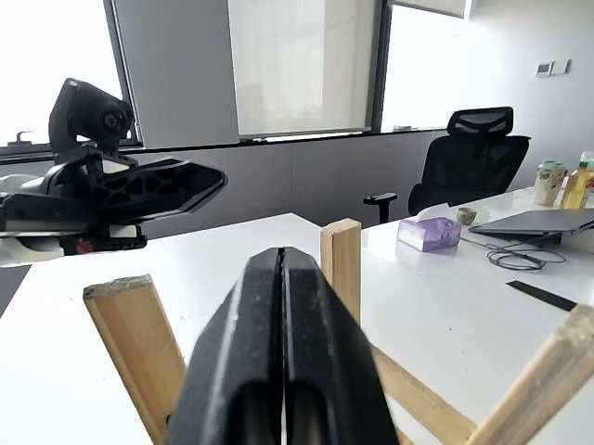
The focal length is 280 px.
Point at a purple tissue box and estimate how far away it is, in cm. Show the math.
Location: (428, 235)
Endpoints: (428, 220), (430, 250)
Size in the image = √((430 - 428)² + (250 - 220)²) = 30 px
Real size ≈ 7.8 cm
Distance = focal length · real size / size in the image = 280 · 7.8 / 30 = 72.8 cm
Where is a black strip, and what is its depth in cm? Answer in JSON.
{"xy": [539, 294], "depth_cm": 52.4}
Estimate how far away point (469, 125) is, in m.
1.537
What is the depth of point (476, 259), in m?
0.666
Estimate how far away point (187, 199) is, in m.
0.164
